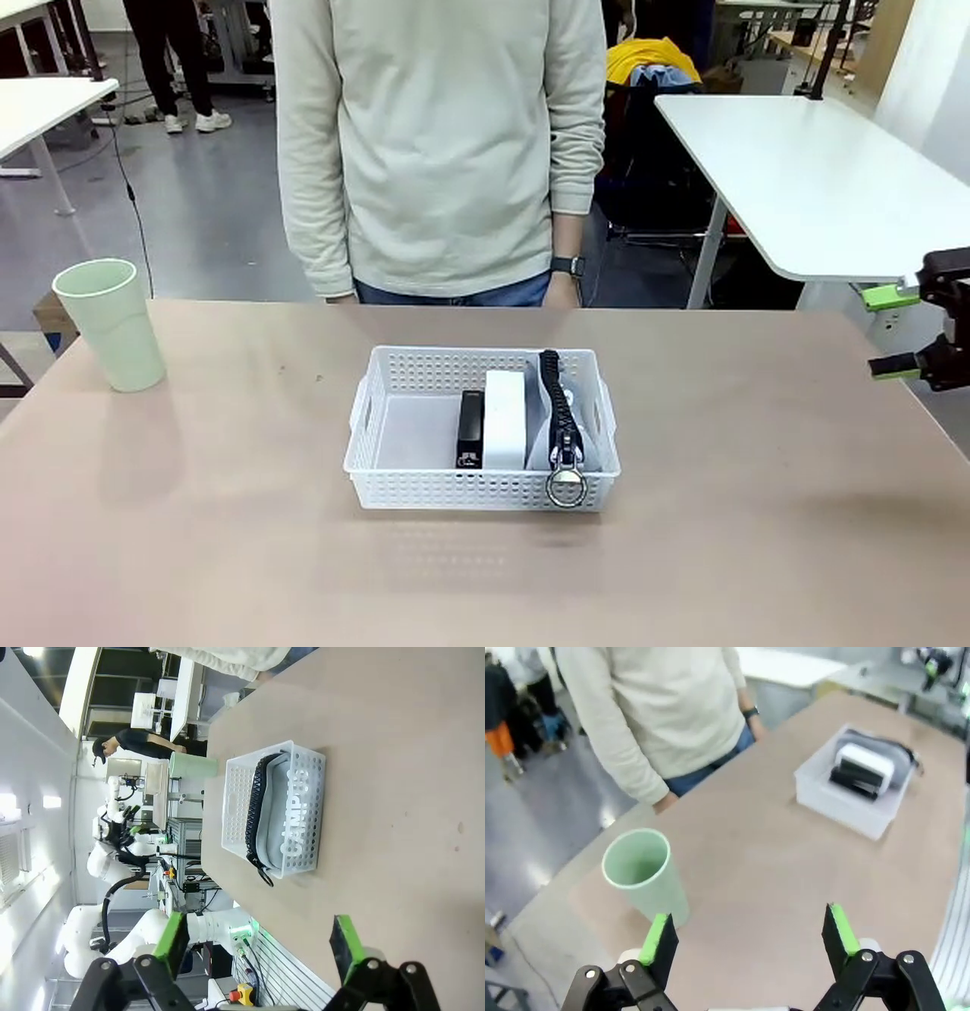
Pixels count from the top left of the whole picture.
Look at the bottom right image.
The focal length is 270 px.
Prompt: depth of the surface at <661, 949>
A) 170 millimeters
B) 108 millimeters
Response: B)

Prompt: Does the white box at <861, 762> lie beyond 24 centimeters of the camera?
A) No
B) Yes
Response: B)

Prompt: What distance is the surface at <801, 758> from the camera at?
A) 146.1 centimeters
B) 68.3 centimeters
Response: B)

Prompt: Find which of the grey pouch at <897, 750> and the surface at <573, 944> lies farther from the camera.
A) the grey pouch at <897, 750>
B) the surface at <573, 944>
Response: B)

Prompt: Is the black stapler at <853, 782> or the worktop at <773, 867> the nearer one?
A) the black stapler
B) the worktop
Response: B)

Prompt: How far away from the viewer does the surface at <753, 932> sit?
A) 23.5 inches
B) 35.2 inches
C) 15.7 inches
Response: C)

